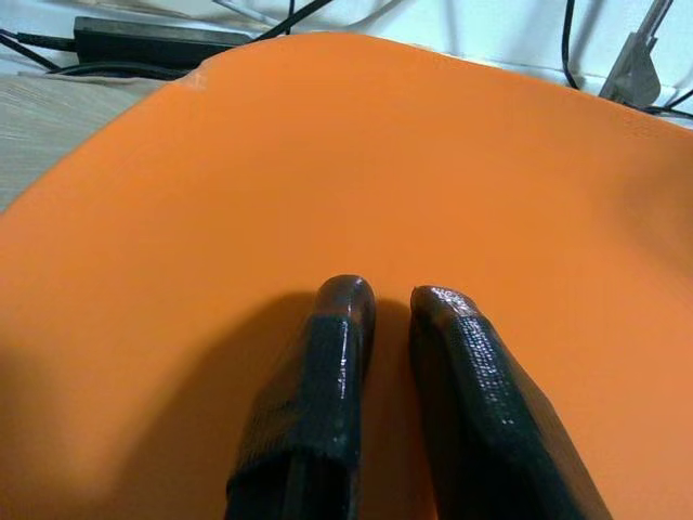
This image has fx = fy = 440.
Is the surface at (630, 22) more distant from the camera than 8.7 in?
Yep.

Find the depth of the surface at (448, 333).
Around 2.9 in.

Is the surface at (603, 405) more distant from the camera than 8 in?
Nope.

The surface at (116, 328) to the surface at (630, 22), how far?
Around 25.8 in.

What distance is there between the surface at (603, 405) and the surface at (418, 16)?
Around 18.3 in.

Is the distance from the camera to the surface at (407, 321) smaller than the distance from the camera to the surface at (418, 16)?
Yep.

